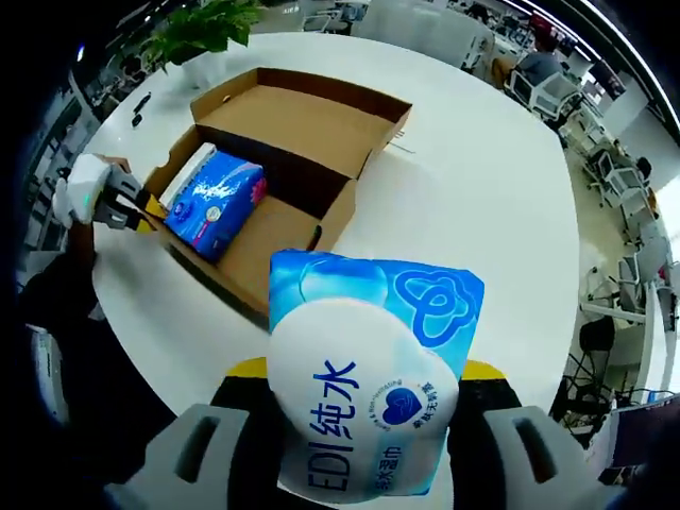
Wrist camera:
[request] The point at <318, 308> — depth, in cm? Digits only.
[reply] 7.4
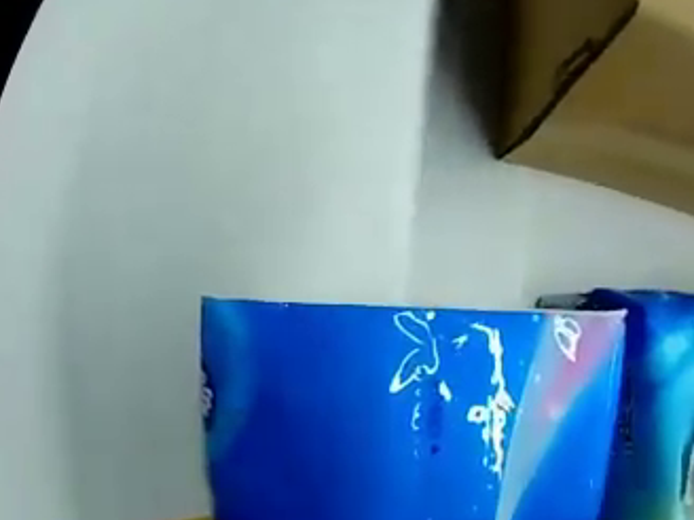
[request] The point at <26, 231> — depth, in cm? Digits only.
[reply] 15.4
